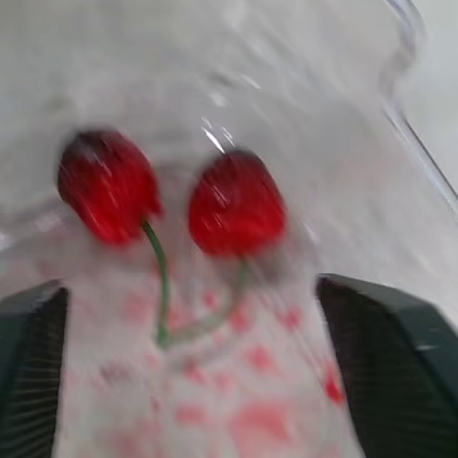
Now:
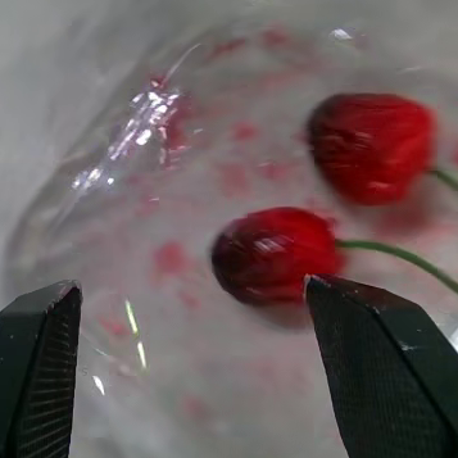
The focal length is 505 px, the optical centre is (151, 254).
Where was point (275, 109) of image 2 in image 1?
[119, 289]
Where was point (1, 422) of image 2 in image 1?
on the gripper
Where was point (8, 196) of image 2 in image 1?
out of view
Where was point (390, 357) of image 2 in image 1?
on the gripper
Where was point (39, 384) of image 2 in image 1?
on the gripper
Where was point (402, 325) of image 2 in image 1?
on the gripper
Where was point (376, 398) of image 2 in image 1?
on the gripper
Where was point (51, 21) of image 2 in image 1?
out of view
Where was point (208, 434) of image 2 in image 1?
out of view
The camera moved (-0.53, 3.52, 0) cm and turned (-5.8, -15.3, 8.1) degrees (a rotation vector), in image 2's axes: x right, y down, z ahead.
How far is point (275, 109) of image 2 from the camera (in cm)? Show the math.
Same point in image 1: (119, 289)
Lens distortion: small
With the camera's turn undone = (119, 289) rotated by (5.8, 15.3, -8.1) degrees = (257, 232)
Disparity in y = 232 - 109 = 123 px
Pixels from centre = 232 - 254 = -22 px
Depth = (focal length · move down - pixels from centre · move ahead) / disparity = (505 · 3.52 - (-22) · 0) / 123 = (1777.6 - 0) / 123 = 1777.6 / 123 = 14.5 cm
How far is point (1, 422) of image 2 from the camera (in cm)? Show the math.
Same point in image 1: it moves with the camera, so can't triangulate
Depth ≈ 6.0 cm
